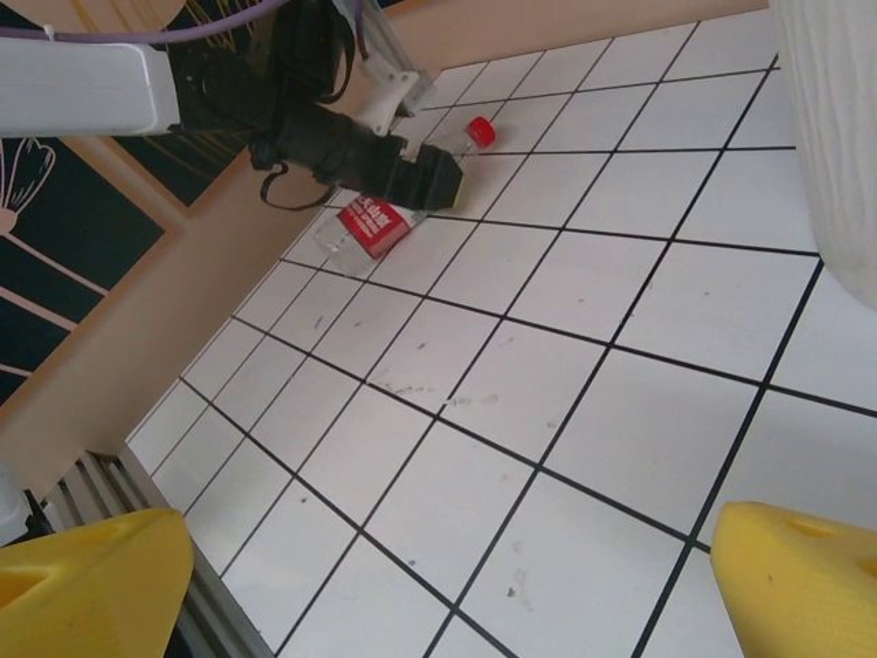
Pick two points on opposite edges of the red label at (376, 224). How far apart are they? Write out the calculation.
True size ≈ 6.2 cm
Opposite edges: (354, 200), (393, 243)
Size in pixels = sqrt((393 - 354)^2 + (243 - 200)^2) = 58 px
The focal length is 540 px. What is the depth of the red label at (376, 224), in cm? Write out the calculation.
Distance = focal length * true size / size in pixels = 540 * 6.2 / 58 = 57.7 cm
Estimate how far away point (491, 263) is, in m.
0.498
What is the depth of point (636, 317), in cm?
38.1
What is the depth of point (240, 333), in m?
0.668
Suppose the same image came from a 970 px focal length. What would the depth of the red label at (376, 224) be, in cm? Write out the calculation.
Distance = focal length * true size / size in pixels = 970 * 6.2 / 58 = 103.7 cm
